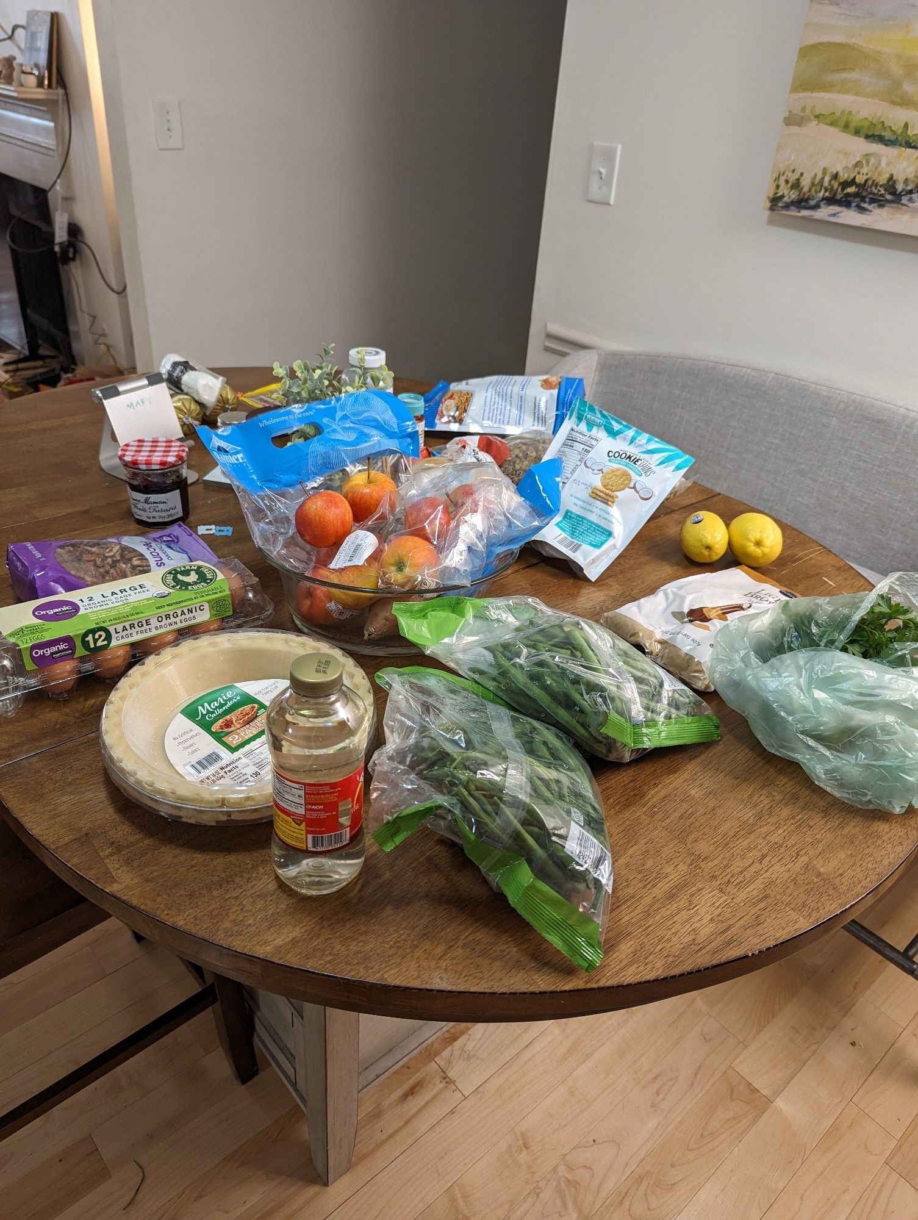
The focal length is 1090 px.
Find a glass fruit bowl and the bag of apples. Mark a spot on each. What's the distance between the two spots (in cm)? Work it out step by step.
Glass fruit bowl: pixel (366, 607), depth: about 117.3 cm
Bag of apples: pixel (374, 511), depth: about 121.4 cm
Difference in the image plane: about 10.7 cm
Depth difference = 121.4 - 117.3 = 4.1 cm
Total distance = sqrt(difference in the image plane^2 + depth difference^2) = sqrt(10.7^2 + 4.1^2) = 11.5 cm
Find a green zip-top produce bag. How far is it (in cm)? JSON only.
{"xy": [560, 672], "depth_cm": 102.1}
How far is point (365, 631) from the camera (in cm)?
116.0
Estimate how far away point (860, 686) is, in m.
1.023
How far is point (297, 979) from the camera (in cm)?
85.3
